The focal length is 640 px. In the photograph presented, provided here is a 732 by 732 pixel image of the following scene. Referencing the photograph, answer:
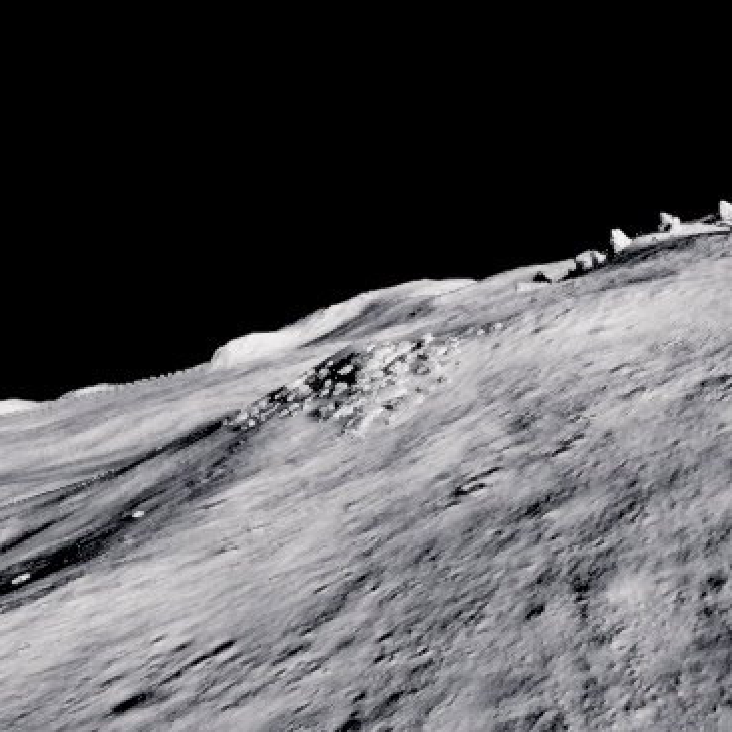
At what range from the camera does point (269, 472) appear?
1085 inches

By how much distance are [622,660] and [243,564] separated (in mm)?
11923

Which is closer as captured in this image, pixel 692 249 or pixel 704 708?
pixel 704 708

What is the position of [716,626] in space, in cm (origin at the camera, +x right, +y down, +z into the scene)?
(615, 462, 1082)

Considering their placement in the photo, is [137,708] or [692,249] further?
[692,249]

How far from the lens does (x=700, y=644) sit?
413 inches

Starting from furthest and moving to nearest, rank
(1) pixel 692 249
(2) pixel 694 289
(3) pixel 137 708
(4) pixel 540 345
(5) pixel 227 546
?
(1) pixel 692 249, (2) pixel 694 289, (4) pixel 540 345, (5) pixel 227 546, (3) pixel 137 708

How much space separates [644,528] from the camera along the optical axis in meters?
14.6

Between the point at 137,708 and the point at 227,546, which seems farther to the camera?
the point at 227,546

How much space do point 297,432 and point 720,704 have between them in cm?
2456

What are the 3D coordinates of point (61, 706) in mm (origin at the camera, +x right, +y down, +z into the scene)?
(-7113, 7964, 13693)

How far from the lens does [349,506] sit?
21.2 meters

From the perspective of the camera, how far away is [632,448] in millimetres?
18977

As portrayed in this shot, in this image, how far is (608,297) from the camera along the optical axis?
3502 centimetres

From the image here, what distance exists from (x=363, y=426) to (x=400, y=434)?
8.41ft

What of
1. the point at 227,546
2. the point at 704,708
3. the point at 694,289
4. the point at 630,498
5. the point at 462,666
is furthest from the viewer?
the point at 694,289

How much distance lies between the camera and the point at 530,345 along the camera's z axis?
31.4 m

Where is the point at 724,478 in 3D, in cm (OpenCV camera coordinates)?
(882, 288, 1579)

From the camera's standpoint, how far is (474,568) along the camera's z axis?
14.9 m

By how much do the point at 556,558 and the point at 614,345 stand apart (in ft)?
53.1

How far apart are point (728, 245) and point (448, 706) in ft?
170

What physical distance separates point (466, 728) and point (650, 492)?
8.82m

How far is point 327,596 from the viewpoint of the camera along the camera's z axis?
15.6 meters
